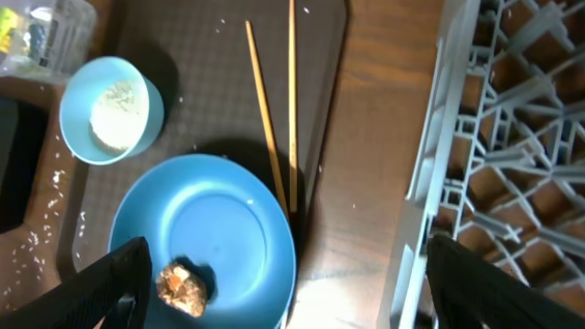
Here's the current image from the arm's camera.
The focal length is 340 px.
Report fingertip-to-black tray near x=183, y=8 range. No need to be exact. Reply in plain English.

About 0.39 metres from the black tray near x=183, y=8.

Sideways, where's the light-blue cup near x=107, y=70 compared to the fingertips? No need to be exact. Reply in plain English.

I'd say 0.22 metres left.

Point the gripper at the brown food scrap near x=181, y=287: going by the camera picture, up or down? Reply in plain English.

Down, in the image.

